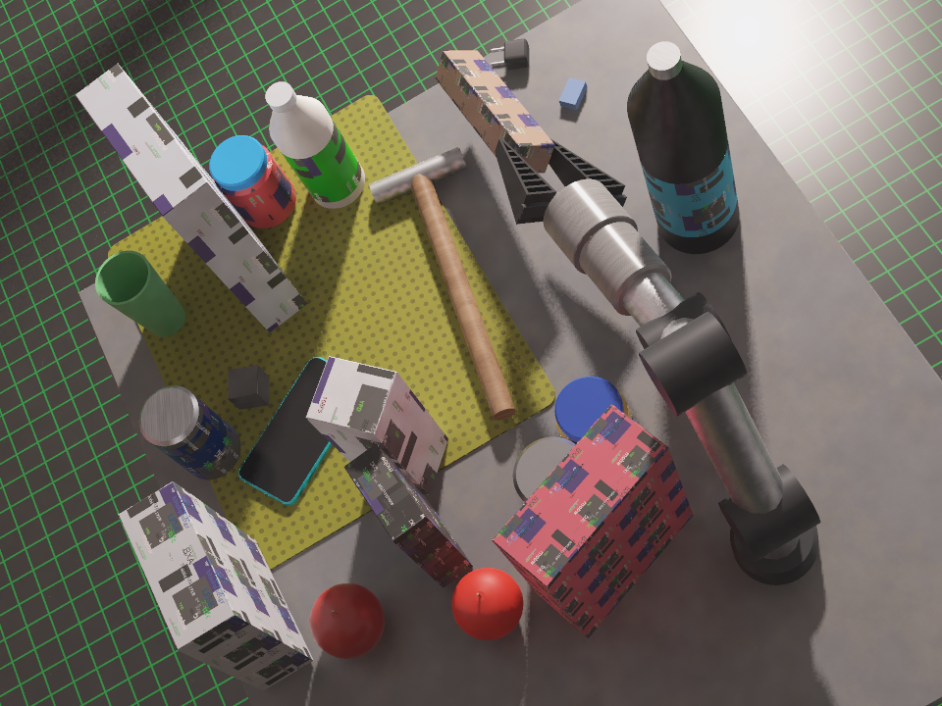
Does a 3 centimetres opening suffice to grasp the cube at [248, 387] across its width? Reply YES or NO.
NO
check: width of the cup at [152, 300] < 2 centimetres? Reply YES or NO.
NO
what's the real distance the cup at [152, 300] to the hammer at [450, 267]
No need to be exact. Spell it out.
thirty-three centimetres
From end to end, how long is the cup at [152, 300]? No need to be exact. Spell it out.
twelve centimetres
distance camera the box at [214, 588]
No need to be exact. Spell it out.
one hundred thirty-two centimetres
